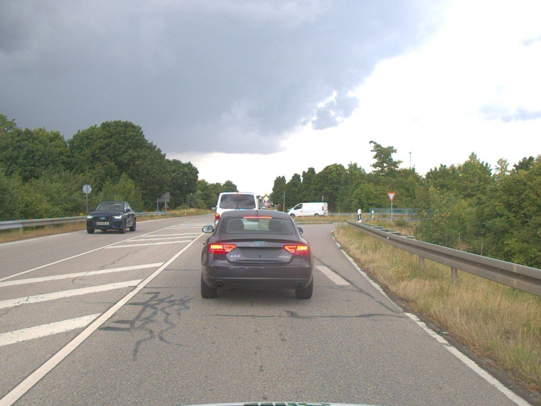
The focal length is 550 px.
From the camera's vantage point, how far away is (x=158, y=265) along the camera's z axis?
530 inches

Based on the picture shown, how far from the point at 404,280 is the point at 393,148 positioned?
228 feet

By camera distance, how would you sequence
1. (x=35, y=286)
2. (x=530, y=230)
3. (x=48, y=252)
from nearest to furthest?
1. (x=35, y=286)
2. (x=48, y=252)
3. (x=530, y=230)

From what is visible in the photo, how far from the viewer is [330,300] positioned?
29.0ft

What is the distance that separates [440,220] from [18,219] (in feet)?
88.0

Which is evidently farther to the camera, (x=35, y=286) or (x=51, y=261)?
(x=51, y=261)

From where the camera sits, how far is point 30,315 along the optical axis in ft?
24.2

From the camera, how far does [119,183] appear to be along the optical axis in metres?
57.5

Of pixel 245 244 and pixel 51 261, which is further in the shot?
pixel 51 261

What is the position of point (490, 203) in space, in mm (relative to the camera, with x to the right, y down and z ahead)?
(12171, 0, 30525)

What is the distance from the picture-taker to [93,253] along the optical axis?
16.4m

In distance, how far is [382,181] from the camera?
7441 cm

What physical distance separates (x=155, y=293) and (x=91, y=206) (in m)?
29.6

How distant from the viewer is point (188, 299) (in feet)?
28.8

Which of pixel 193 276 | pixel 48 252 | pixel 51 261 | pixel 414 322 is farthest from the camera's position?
pixel 48 252

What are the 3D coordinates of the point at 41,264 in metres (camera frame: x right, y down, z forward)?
(-5.65, 1.44, 13.37)

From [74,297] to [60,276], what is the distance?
8.31ft

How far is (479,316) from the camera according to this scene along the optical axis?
22.3 feet

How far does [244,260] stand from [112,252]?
387 inches

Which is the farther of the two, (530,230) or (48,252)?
(530,230)

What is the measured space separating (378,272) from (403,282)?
199cm

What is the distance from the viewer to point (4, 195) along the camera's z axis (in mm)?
24932

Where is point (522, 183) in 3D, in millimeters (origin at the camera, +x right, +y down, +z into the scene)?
(13870, -1035, 30331)
